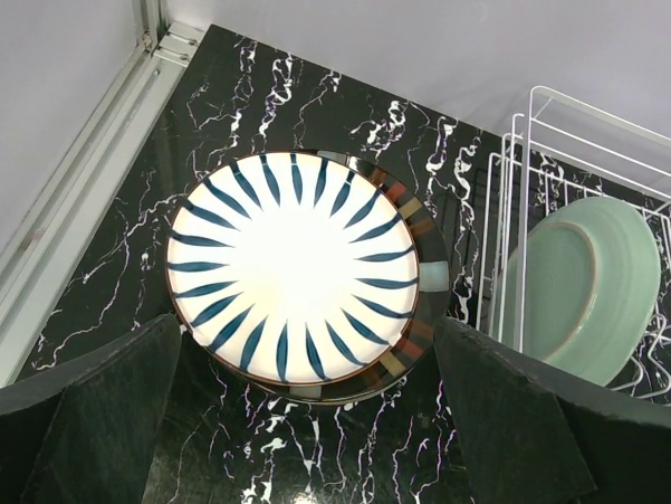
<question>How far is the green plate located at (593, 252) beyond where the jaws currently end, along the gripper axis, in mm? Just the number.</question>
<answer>149</answer>
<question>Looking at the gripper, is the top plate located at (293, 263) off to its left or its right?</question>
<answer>left</answer>
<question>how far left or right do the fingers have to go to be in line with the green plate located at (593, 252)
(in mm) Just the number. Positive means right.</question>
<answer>+217</answer>
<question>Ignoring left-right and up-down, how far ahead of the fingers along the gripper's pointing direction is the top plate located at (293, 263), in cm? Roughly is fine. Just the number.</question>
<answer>15</answer>
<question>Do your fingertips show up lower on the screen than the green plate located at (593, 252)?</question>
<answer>yes</answer>
